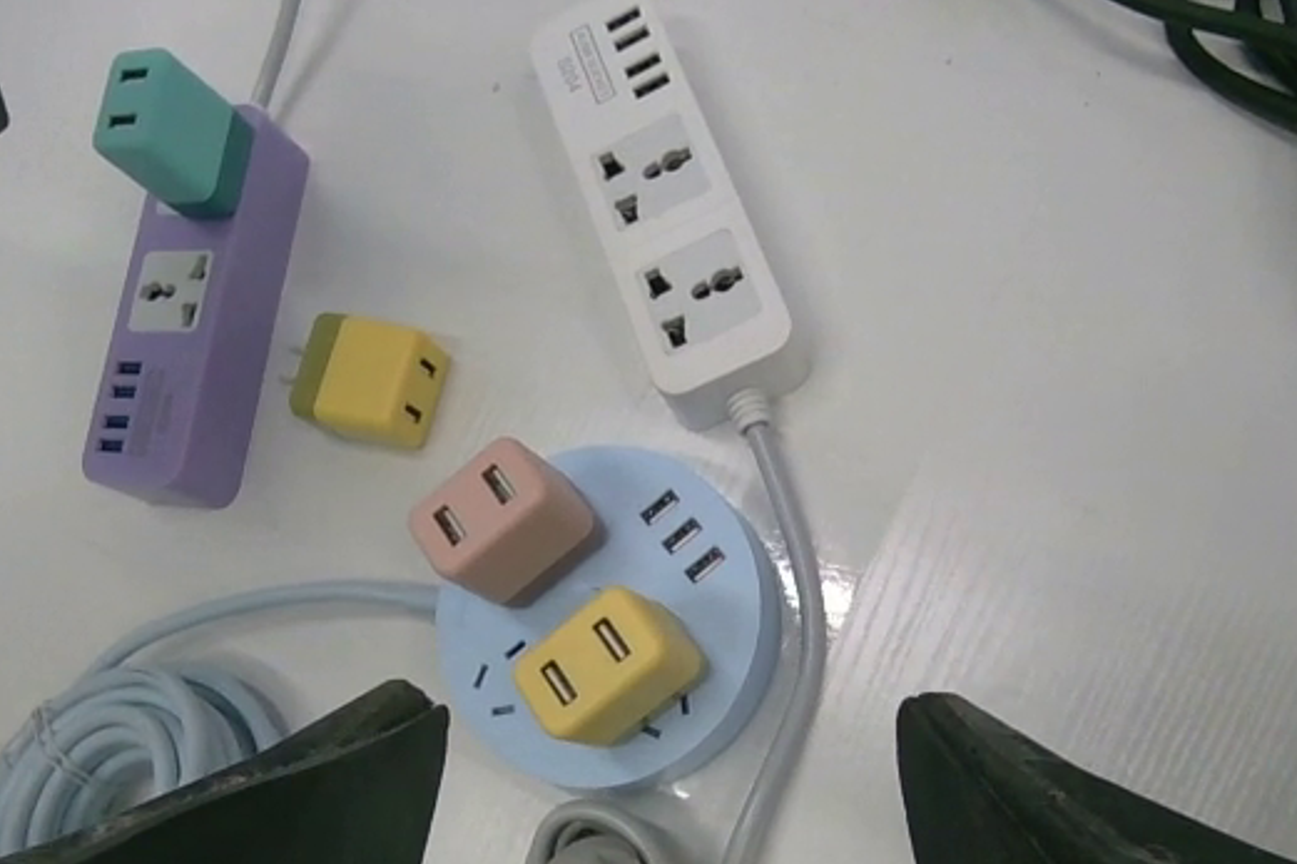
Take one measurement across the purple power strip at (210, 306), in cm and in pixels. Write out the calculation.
Physical size ≈ 5.5 cm
Edges: (126, 286), (271, 321)
Apparent size = sqrt((271 - 126)^2 + (321 - 286)^2) = 149 px
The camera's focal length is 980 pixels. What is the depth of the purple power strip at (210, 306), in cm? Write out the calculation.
Depth = focal length * physical size / apparent size = 980 * 5.5 / 149 = 36.2 cm
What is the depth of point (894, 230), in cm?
33.0
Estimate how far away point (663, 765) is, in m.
0.287
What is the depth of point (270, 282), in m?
0.389
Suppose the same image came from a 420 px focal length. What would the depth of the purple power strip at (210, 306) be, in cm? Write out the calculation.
Depth = focal length * physical size / apparent size = 420 * 5.5 / 149 = 15.5 cm
